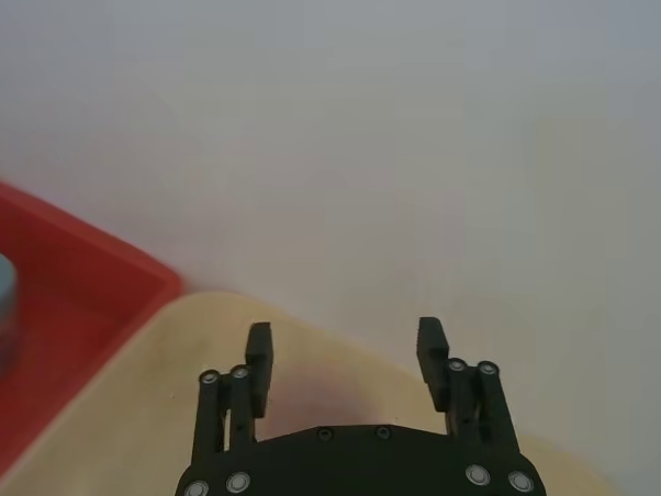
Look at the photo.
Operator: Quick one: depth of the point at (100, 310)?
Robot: I'd estimate 309 mm.
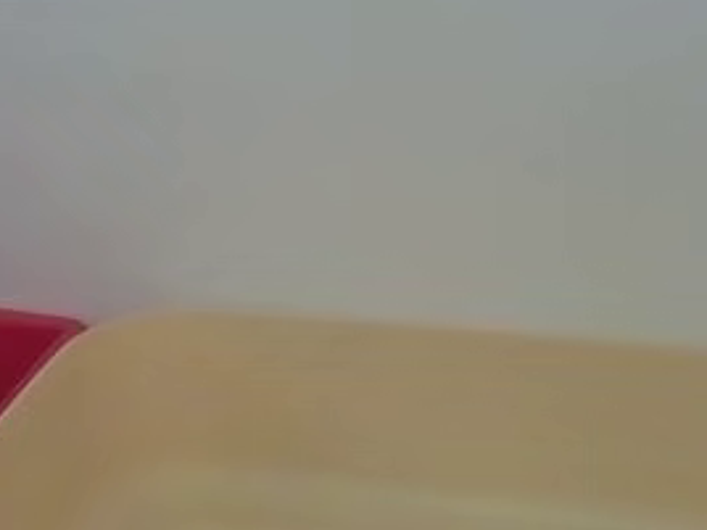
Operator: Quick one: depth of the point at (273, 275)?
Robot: I'd estimate 419 mm.
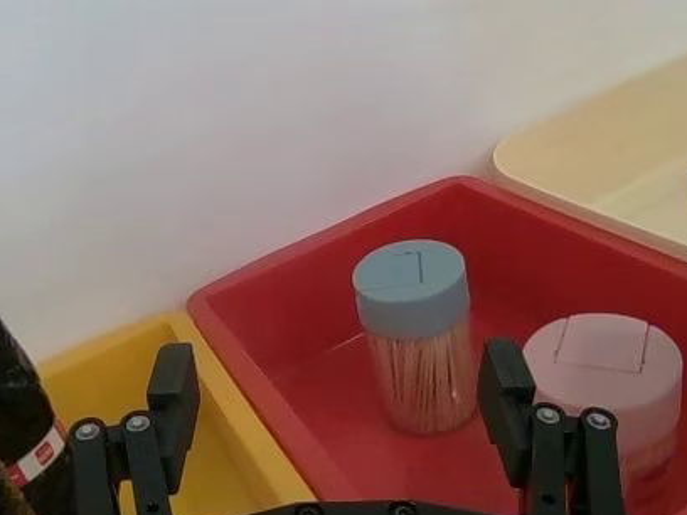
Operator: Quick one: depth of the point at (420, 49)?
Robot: I'd estimate 383 mm.
